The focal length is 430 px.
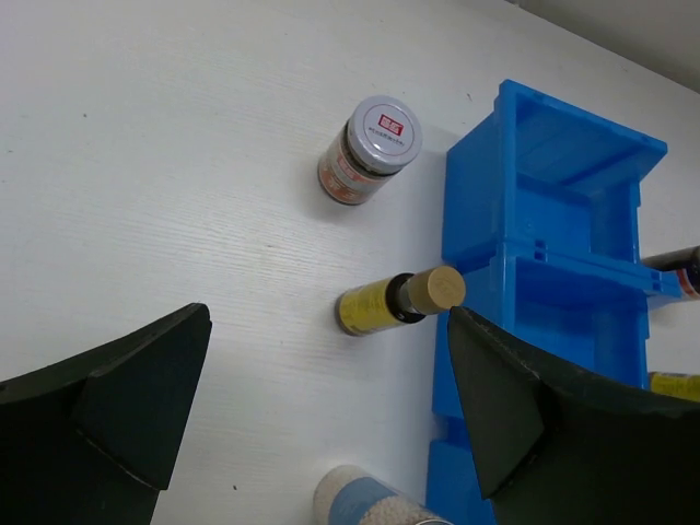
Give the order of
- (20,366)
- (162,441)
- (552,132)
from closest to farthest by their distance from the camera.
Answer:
(162,441) → (20,366) → (552,132)

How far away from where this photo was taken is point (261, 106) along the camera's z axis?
16.22 inches

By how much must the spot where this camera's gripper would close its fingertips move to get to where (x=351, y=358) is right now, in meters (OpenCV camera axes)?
(0.014, 0.066, 0.242)

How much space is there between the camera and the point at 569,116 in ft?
1.307

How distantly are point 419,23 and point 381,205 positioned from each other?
24.0cm

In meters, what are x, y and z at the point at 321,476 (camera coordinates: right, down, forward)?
(-0.017, 0.177, 0.361)

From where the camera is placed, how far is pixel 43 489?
7.1cm

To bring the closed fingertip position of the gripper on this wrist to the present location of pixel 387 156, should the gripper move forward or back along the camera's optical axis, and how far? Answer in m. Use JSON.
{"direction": "forward", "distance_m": 0.187}

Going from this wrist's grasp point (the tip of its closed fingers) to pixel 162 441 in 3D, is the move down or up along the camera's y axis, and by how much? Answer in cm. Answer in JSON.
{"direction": "down", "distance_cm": 3.0}

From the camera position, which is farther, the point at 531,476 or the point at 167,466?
the point at 167,466

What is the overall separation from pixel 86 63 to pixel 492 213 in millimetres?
370

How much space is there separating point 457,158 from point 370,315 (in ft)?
0.726

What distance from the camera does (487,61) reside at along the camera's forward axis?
0.528 metres

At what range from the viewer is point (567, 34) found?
1.944 ft

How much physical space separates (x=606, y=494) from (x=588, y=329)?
0.495 metres

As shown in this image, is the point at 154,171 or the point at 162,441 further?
the point at 154,171

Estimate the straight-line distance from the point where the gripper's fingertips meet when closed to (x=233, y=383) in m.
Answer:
0.233

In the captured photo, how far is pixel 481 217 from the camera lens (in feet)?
1.264

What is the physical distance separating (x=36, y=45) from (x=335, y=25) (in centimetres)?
27.9

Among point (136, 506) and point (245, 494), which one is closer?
point (136, 506)

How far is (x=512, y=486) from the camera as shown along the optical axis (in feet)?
0.302

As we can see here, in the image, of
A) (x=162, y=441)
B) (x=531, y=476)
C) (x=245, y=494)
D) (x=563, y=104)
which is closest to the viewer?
(x=531, y=476)

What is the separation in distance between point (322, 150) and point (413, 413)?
0.880ft

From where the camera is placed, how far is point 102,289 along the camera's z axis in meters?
0.334

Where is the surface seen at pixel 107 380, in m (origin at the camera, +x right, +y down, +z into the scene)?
(-0.048, 0.023, 0.088)

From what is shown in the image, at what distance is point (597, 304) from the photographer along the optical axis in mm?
451

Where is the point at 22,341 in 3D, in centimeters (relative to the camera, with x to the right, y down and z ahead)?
(-23.2, 5.5, 30.9)
